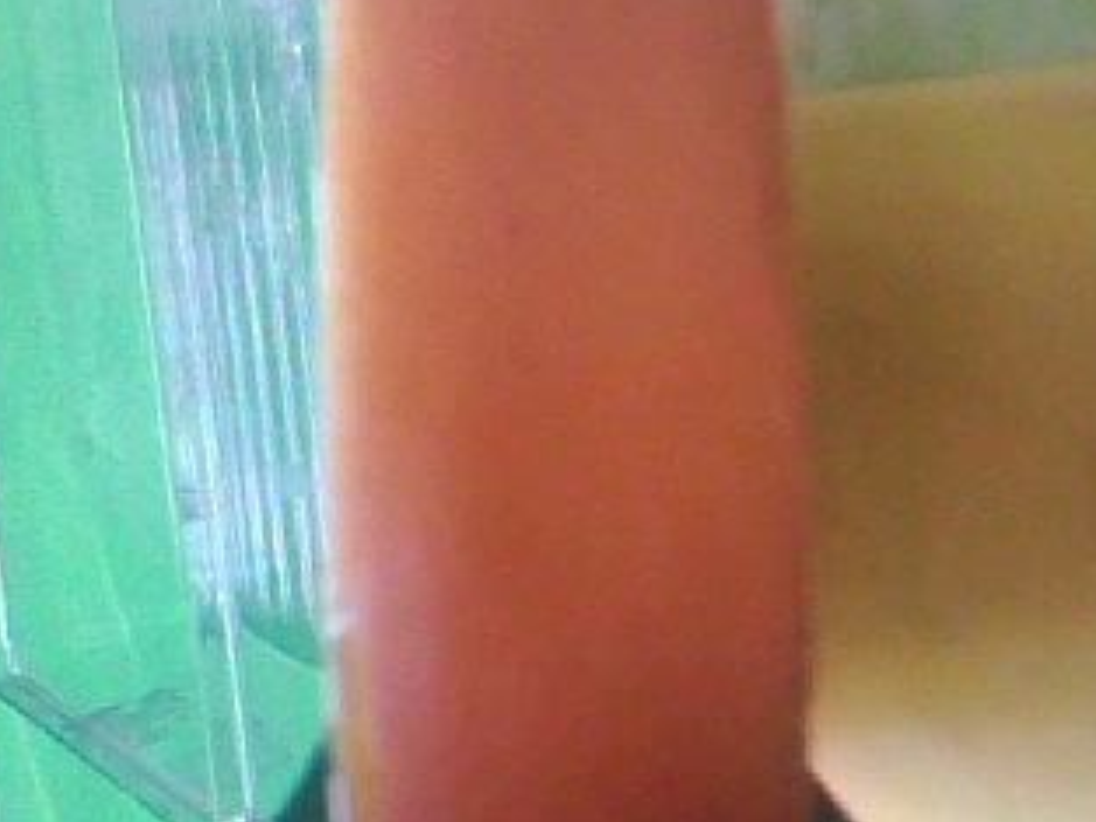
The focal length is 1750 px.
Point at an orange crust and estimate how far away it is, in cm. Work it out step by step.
Position in the image: (562, 473)
Opposite edges: (331, 521), (803, 515)
Size in the image = √((803 − 331)² + (521 − 515)²) = 472 px
True size ≈ 2.0 cm
Depth = focal length × true size / size in the image = 1750 × 2.0 / 472 = 7.4 cm
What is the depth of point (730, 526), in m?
0.073
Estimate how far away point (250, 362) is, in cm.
36.8
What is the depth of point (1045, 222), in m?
0.154
